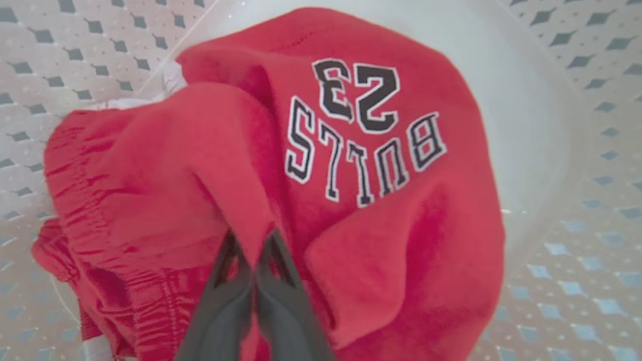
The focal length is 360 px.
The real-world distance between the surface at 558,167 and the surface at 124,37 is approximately 20.3 centimeters.
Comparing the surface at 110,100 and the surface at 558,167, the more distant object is the surface at 558,167.
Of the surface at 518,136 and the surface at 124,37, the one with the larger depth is the surface at 518,136.
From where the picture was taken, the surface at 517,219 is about 20.2 centimeters away.
